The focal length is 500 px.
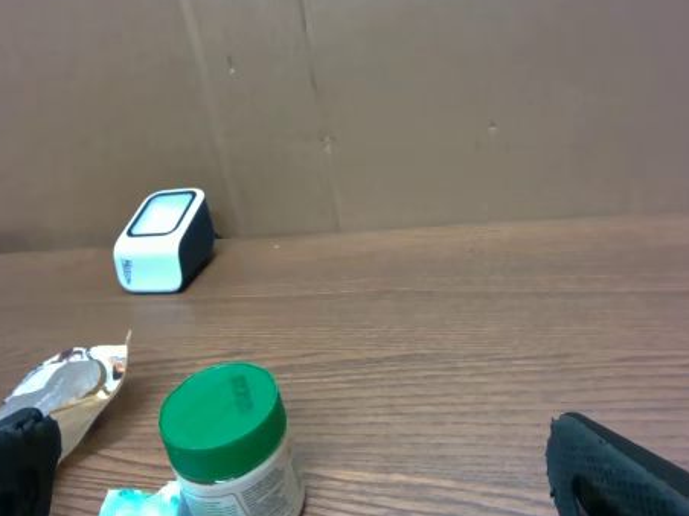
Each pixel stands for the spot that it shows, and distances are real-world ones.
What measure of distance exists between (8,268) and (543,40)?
79.4cm

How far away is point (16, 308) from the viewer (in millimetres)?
596

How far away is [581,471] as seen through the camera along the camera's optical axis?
0.088 m

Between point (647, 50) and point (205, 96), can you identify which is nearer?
point (647, 50)

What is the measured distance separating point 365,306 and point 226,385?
22.9 centimetres

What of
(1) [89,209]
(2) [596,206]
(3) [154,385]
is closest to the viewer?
(3) [154,385]

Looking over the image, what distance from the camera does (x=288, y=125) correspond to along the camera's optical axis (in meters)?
0.612

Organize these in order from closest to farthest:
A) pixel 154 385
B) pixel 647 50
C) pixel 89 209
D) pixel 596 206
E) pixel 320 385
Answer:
pixel 320 385, pixel 154 385, pixel 647 50, pixel 596 206, pixel 89 209

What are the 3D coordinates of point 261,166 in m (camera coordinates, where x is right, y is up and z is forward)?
(-0.110, 0.120, 0.645)

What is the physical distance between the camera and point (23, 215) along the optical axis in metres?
0.765

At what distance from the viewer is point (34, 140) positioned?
69.5cm

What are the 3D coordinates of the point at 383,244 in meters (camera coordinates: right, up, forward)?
(0.047, 0.017, 0.609)

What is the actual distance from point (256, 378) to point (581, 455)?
0.693ft

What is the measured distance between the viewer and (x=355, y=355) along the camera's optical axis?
420mm

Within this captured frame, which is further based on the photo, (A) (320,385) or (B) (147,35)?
(B) (147,35)

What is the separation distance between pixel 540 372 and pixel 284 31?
17.60 inches

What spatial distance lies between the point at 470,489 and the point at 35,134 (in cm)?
73.0

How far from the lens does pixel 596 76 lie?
52.7cm

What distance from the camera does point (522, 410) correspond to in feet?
1.118

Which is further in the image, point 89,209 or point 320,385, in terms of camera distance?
point 89,209

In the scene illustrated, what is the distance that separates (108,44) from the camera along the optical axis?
0.608 metres

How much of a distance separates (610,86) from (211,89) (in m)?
0.452

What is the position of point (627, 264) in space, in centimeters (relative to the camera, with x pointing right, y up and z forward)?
(26.9, -0.6, 48.6)
